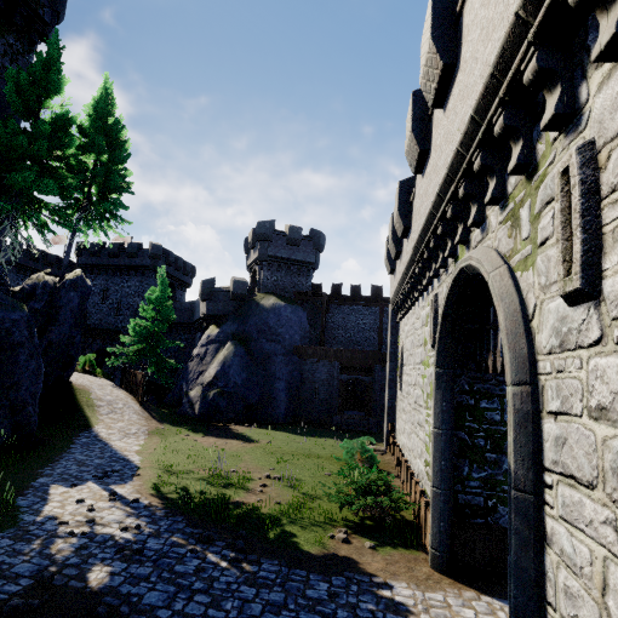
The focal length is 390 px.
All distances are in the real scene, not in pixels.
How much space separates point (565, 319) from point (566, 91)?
2391 mm

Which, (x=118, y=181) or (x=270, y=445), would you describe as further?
(x=118, y=181)

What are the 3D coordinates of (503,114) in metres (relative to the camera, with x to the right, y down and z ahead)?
(2.57, -2.59, 5.32)

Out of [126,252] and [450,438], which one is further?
[126,252]

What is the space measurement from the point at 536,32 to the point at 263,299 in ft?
99.9

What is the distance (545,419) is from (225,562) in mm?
7321

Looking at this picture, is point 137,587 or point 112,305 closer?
point 137,587

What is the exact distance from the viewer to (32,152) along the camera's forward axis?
53.8 feet

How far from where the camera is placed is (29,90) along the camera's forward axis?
16646 millimetres

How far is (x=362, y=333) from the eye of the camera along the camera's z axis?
1477 inches

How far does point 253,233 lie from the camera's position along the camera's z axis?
1487 inches

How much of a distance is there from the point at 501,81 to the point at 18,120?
28.9 meters

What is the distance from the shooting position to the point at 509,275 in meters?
5.57

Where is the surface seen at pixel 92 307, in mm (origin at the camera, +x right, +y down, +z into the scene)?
(-26620, -237, 46072)

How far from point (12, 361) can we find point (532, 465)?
17.7 m

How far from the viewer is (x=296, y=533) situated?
10.2 metres

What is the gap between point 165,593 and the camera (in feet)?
23.2

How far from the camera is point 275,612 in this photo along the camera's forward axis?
22.6ft

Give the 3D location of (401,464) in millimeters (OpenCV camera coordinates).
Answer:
(3753, 6386, 16165)

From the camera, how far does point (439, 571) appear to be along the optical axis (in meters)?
8.94

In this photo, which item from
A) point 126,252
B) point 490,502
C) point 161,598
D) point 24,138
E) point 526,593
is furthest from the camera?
point 126,252

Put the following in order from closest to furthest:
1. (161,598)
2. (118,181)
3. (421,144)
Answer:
(161,598) < (421,144) < (118,181)

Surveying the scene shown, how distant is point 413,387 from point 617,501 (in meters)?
12.2
